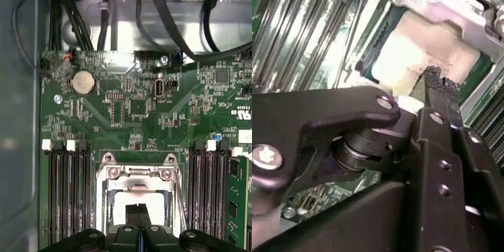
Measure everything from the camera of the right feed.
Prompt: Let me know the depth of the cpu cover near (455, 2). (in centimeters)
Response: around 14.9 cm

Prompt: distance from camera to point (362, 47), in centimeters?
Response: around 17.2 cm

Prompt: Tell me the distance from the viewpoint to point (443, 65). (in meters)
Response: around 0.169 m

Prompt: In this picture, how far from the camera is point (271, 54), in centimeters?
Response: around 17.5 cm

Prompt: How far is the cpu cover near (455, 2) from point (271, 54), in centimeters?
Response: around 9.1 cm

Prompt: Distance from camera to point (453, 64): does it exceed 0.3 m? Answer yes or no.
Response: no

